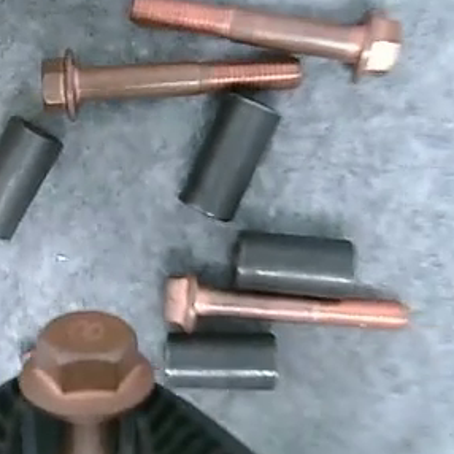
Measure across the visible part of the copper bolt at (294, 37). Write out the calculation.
Real size ≈ 6.1 cm
Opposite edges: (177, 29), (400, 46)
Apparent size = √((400 − 177)² + (46 − 29)²) = 224 px
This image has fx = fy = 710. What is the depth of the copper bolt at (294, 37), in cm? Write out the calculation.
Distance from the camera = focal length × real size / apparent size = 710 × 6.1 / 224 = 19.3 cm
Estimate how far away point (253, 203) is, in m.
0.222
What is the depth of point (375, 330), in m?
0.228
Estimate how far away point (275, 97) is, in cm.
21.4
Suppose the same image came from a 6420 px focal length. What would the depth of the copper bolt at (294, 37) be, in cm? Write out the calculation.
Distance from the camera = focal length × real size / apparent size = 6420 × 6.1 / 224 = 174.8 cm
